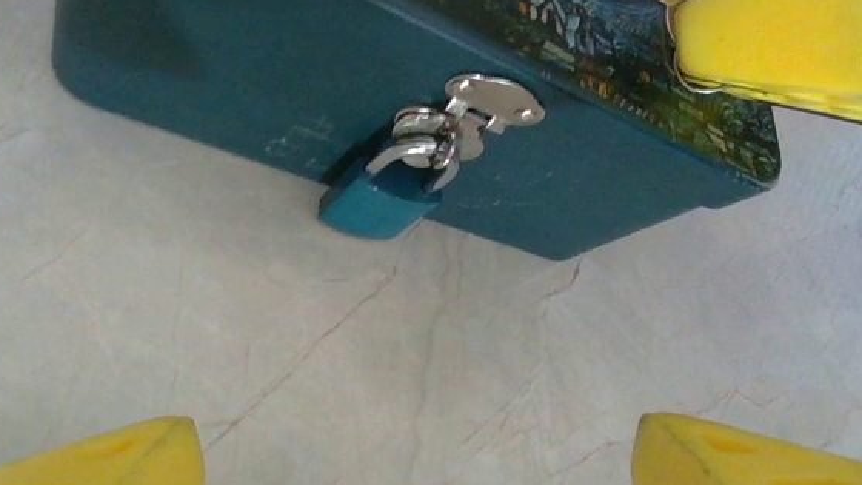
To get rid of the part of the dark-blue painting-print box seen at column 236, row 48 with a single half-width crop, which side should I cut away, right or left?
=> left
To blur out the part of the dark-blue painting-print box seen at column 236, row 48 for privacy, which half of the image can stay sharp, right or left?
=> right
